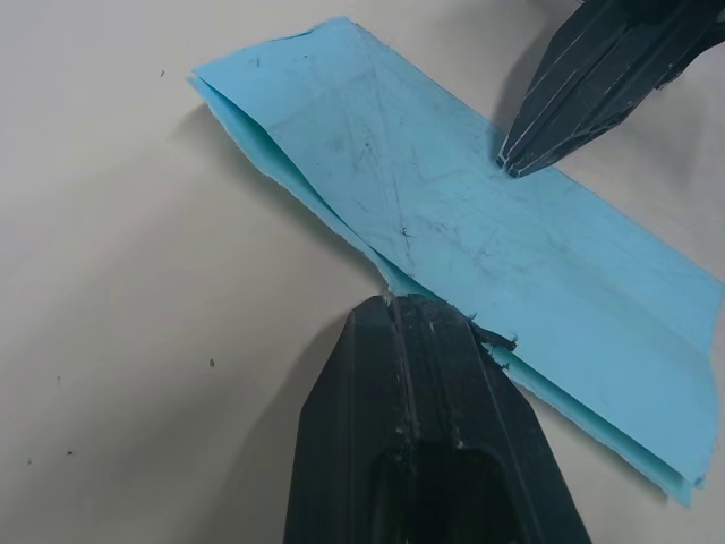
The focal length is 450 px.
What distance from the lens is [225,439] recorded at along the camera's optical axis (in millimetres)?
80

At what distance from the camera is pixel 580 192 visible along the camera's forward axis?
0.135 metres

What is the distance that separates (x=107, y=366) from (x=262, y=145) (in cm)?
5.5

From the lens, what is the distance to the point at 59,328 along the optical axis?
82 millimetres

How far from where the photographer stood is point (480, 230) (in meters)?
0.112

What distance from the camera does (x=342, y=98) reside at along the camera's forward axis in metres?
0.111

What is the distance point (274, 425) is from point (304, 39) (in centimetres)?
9.4

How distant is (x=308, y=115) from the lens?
104 mm

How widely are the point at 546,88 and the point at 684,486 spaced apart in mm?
101

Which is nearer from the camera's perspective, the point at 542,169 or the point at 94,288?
the point at 94,288

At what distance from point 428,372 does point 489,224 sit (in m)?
0.060

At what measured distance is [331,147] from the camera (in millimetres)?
104

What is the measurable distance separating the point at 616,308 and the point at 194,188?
4.25 inches

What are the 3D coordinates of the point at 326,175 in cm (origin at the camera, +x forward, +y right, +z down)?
(10.1, -0.8, -2.2)

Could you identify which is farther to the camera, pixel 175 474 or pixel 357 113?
pixel 357 113

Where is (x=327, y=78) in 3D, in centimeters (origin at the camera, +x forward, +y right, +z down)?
(11.1, -0.9, -4.8)

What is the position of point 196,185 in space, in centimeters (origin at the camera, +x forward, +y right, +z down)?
(10.0, -3.7, -1.9)

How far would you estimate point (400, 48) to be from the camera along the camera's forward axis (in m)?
0.139

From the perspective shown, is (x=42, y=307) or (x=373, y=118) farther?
(x=373, y=118)

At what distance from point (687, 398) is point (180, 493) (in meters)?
0.111

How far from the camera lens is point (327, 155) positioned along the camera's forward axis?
10.3cm
